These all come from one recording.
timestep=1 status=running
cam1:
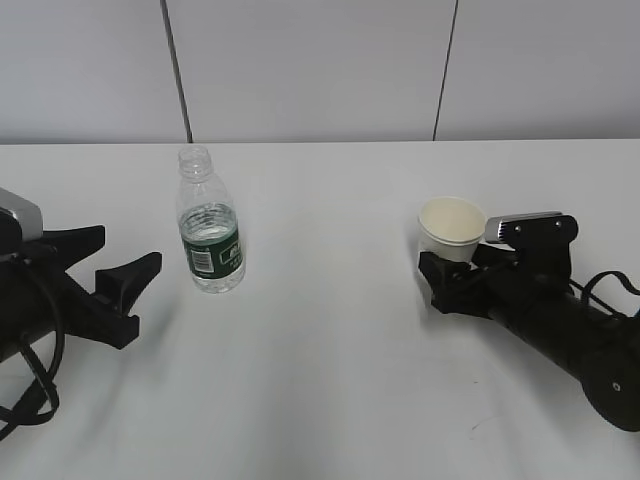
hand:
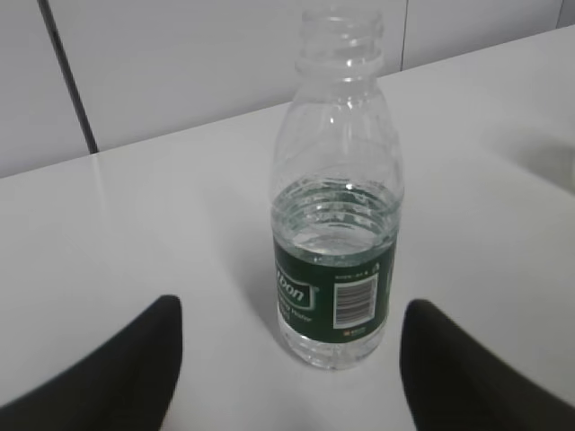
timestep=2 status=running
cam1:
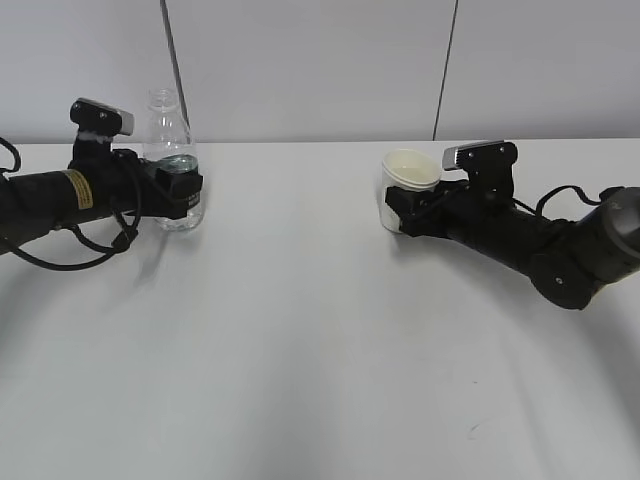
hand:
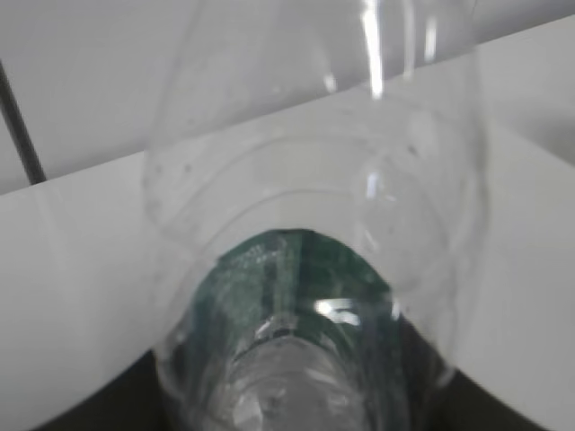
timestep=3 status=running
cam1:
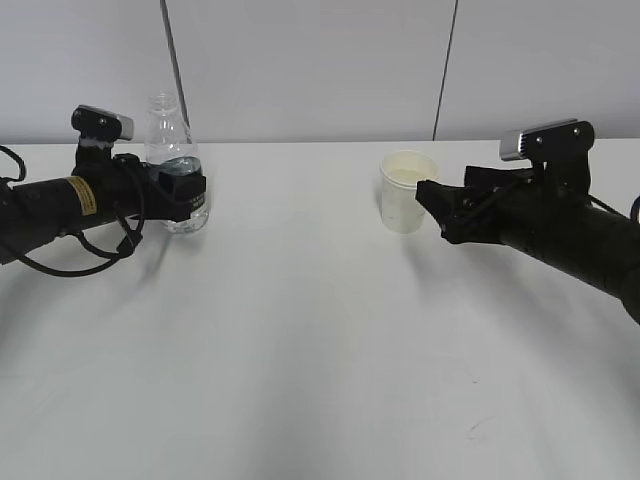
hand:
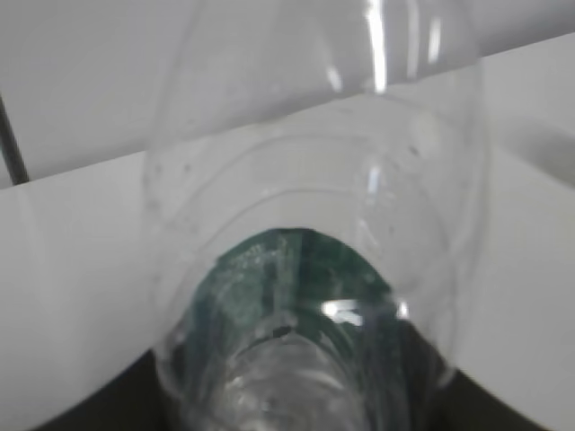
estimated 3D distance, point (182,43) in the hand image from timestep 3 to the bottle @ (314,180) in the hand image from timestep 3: 11.5 cm
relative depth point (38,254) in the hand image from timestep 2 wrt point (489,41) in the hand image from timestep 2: -25.0 cm
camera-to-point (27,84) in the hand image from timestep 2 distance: 22.9 cm
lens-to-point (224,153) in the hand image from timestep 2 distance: 29.1 cm
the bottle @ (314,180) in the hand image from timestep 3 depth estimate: 28.0 cm
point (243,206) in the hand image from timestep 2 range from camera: 25.3 cm
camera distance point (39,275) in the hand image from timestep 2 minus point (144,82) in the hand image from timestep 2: -5.8 cm
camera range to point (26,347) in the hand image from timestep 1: 25.4 cm
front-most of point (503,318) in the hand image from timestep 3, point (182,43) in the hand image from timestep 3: Point (503,318) in the hand image from timestep 3
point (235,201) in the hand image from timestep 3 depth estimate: 25.5 cm
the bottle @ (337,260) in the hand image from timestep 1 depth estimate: 18.5 cm
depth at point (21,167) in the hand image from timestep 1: 43.1 cm
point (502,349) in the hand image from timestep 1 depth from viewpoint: 23.7 cm
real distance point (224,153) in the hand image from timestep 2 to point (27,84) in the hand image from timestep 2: 11.4 cm
